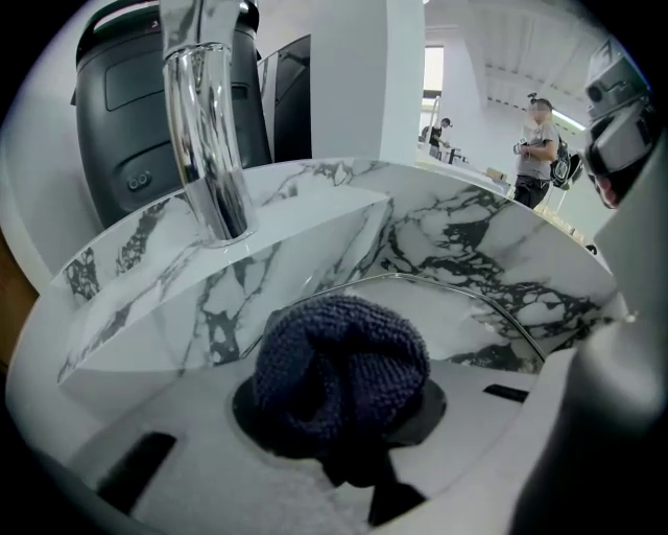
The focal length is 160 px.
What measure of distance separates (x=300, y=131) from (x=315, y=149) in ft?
0.79

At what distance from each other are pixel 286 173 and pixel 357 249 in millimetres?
123

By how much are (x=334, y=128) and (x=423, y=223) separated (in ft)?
1.15

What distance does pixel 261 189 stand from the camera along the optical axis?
152 millimetres

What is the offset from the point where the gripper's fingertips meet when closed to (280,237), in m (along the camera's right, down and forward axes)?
(-0.047, -0.074, 0.000)

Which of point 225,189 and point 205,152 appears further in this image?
point 225,189

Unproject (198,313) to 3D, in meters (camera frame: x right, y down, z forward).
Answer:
(-0.088, 0.032, 0.082)

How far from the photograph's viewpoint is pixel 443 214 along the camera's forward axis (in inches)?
6.49

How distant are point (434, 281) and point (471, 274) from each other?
0.06 m

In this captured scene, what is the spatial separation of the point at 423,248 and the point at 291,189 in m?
0.19

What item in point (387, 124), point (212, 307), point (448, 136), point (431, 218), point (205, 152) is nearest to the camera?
point (205, 152)

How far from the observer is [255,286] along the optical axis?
10.7 centimetres

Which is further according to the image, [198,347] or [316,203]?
[316,203]

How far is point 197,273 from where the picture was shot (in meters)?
0.08

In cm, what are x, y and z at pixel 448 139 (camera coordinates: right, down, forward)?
(272.1, -299.4, 263.6)

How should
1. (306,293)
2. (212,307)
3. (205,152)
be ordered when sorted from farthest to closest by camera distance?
(306,293)
(212,307)
(205,152)

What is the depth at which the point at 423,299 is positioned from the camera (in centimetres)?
21.6

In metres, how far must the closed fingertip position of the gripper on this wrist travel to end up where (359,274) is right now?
0.13

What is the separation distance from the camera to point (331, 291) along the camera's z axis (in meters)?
0.19

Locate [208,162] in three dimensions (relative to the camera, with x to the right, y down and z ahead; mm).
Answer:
(-77, -63, 71)

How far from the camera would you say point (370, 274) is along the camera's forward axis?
25.2 centimetres

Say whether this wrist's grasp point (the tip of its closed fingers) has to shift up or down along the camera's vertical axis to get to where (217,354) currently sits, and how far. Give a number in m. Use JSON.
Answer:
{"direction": "down", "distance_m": 0.022}

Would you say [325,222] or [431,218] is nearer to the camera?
[325,222]

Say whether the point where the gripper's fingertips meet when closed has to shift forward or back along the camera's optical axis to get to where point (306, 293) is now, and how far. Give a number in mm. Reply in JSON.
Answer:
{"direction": "forward", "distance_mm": 46}

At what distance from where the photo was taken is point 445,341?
165 millimetres

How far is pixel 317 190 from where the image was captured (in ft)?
0.65

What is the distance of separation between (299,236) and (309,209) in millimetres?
47
